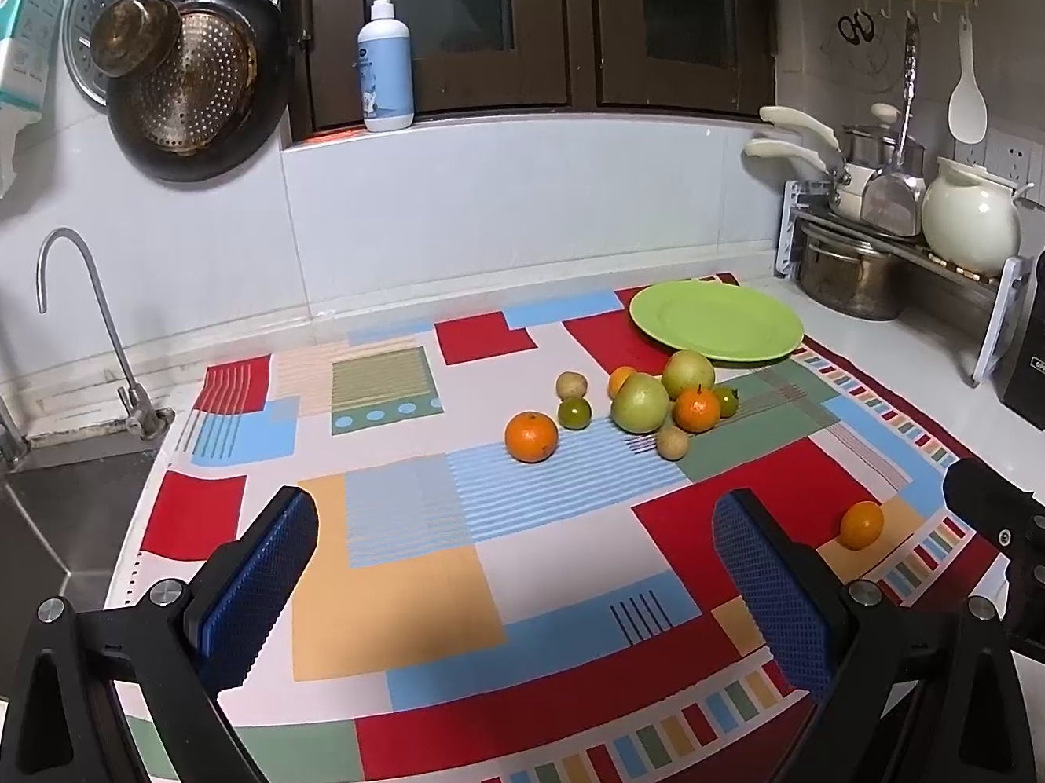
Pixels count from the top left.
- the pan at [191, 119] to the green plate at [719, 321] dist (inches): 25.6
- the green apple at [640, 407] grasp width (inches): 1.8
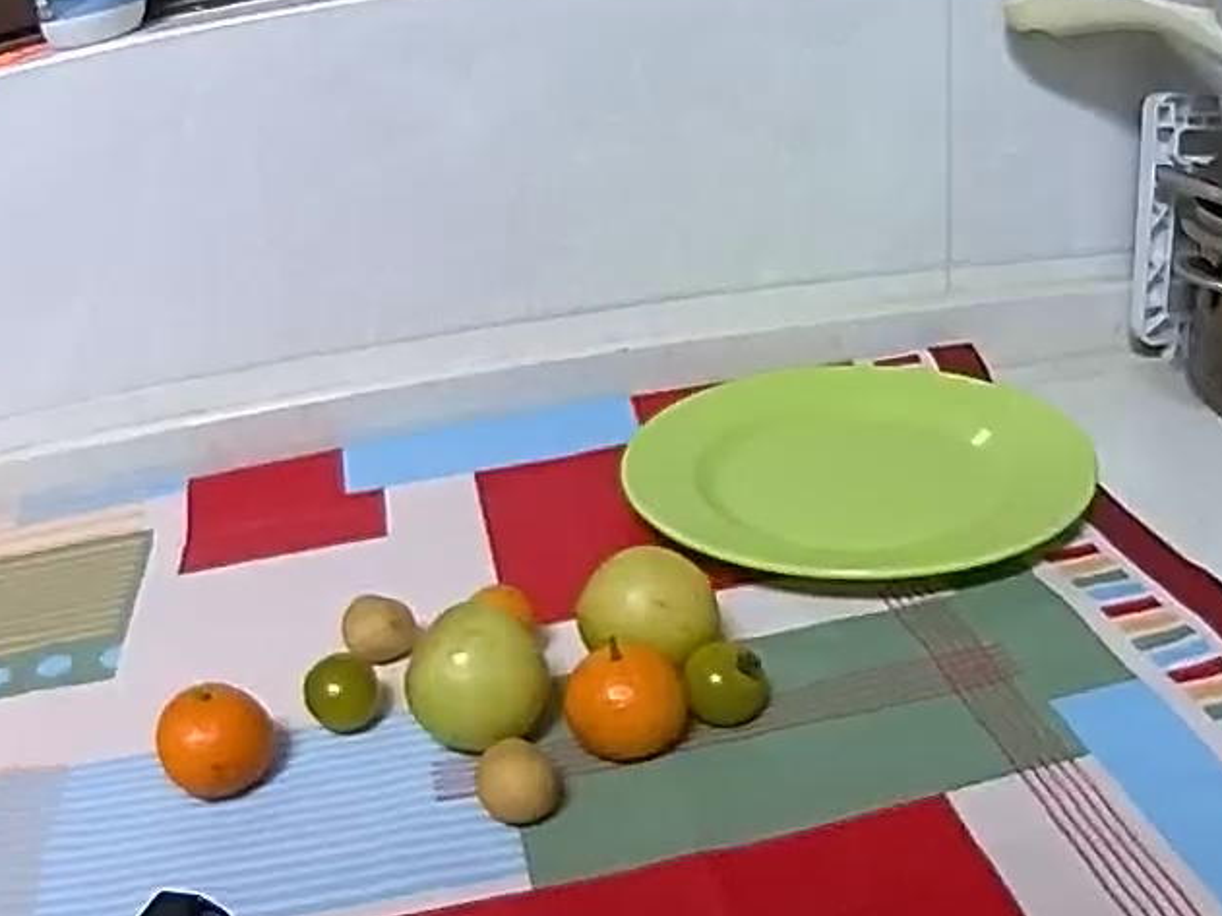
- the plain lime-green plate at [856, 475] to the orange at [620, 702] dist (inches): 8.9
- the orange at [620, 702] grasp width (inches): 1.6
